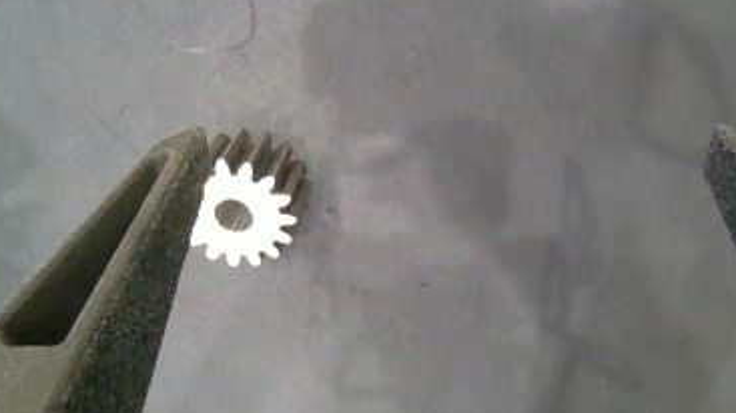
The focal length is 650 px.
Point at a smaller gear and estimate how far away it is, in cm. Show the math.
Location: (257, 185)
Opposite edges: (240, 261), (265, 135)
Apparent size = sqrt((265 - 240)^2 + (261 - 135)^2) = 128 px
Real size: about 5.3 cm
Distance from the camera = focal length * real size / apparent size = 650 * 5.3 / 128 = 26.9 cm
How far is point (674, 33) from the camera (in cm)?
24.2
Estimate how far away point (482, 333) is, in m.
0.319
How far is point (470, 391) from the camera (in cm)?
33.9
